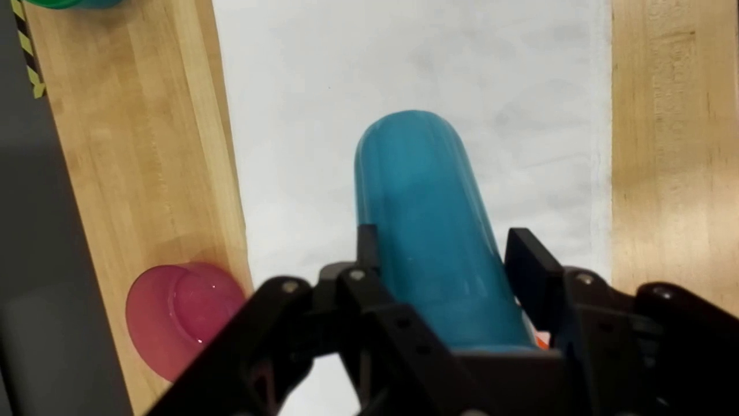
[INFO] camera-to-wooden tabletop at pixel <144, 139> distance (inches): 17
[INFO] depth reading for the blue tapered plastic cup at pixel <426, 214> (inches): 6
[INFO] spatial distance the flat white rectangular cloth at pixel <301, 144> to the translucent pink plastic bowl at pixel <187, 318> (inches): 9
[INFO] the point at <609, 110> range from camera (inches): 12
